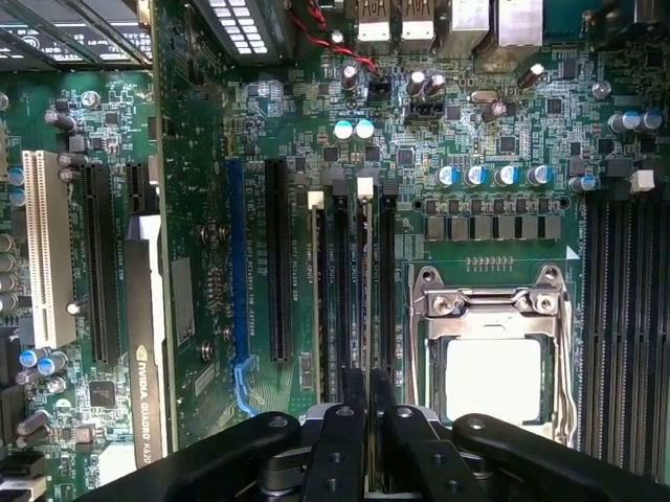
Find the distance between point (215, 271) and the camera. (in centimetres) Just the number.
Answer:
15.7
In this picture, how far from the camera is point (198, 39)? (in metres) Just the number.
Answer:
0.142
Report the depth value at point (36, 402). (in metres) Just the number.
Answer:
0.194
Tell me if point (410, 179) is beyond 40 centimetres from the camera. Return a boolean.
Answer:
false
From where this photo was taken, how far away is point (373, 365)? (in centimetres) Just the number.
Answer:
18.9
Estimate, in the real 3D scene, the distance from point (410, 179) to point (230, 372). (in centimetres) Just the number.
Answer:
11.6
